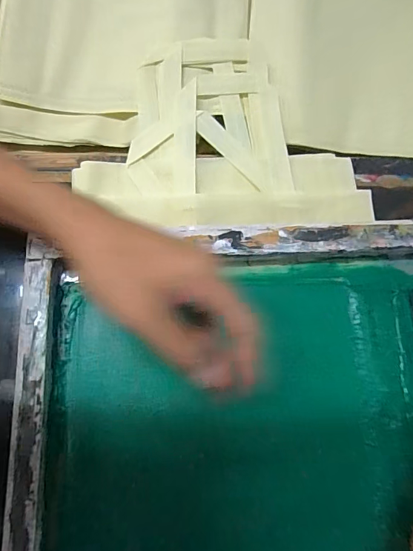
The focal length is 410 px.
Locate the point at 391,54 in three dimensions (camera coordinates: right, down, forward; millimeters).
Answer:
(228, -283, 496)

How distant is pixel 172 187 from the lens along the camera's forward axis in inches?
16.35

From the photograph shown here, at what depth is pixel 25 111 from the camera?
43.2 cm

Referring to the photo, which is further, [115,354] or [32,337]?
[115,354]

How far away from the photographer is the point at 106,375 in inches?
15.20

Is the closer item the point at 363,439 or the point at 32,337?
the point at 32,337

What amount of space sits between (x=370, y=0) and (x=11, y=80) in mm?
448

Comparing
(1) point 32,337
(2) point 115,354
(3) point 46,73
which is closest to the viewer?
(1) point 32,337

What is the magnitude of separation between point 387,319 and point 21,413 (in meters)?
0.352

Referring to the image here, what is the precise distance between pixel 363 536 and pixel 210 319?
0.266 m

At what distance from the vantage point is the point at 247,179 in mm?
422

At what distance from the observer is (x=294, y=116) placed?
465mm

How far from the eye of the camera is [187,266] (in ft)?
0.779

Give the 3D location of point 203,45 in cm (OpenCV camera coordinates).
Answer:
(-0.6, -27.4, 43.8)

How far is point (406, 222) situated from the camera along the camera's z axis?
0.417 metres

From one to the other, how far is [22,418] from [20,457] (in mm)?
28

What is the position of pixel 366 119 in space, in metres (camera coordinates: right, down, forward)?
(0.191, -0.198, 0.493)

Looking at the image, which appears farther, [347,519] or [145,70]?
[145,70]

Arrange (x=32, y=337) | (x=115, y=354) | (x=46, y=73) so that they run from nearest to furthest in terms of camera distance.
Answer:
(x=32, y=337) → (x=115, y=354) → (x=46, y=73)

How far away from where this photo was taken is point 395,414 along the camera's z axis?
0.419 m

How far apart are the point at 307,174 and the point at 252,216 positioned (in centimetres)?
8.0

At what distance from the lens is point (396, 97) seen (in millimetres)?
496

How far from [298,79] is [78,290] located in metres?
0.355
